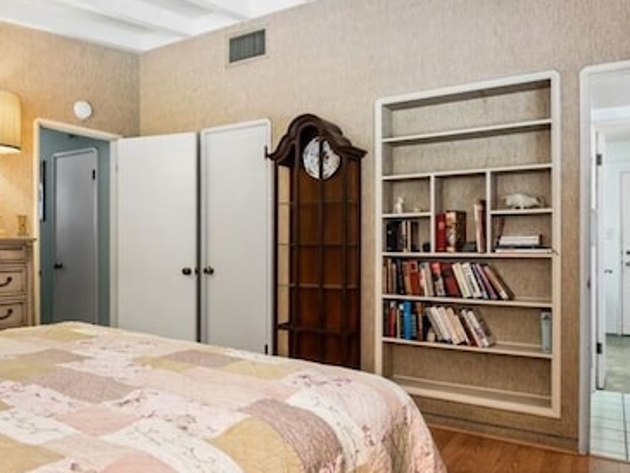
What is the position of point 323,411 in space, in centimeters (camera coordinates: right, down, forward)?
(2, 45, 143)

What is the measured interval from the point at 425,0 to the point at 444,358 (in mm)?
2185

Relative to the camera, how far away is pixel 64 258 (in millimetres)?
5282

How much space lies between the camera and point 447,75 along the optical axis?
341 cm

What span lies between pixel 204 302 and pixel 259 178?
1027 mm

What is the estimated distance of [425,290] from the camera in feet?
11.1

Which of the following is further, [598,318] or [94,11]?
[598,318]

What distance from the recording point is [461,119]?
349cm

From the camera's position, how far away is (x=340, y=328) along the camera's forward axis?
11.6 ft

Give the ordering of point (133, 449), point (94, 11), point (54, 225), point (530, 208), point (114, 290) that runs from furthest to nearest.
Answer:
point (54, 225) > point (114, 290) > point (94, 11) > point (530, 208) > point (133, 449)

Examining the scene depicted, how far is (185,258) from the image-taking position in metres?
4.16

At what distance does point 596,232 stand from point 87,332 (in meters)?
3.25

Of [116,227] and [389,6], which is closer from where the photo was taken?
[389,6]

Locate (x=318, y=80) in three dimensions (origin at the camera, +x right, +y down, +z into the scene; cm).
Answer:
(1, -107, 387)

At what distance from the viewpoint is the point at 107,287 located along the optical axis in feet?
16.1

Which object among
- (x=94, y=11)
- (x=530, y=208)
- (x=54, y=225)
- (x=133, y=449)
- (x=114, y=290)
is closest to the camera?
(x=133, y=449)

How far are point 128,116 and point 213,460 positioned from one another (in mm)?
4172

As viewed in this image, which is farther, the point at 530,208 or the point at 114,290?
the point at 114,290

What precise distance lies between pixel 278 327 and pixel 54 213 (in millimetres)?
2988

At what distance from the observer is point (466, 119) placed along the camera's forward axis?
347 centimetres

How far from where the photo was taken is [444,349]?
351 cm

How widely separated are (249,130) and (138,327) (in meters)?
1.79

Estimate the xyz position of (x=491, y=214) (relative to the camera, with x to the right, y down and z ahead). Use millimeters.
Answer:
(965, -117, 3195)
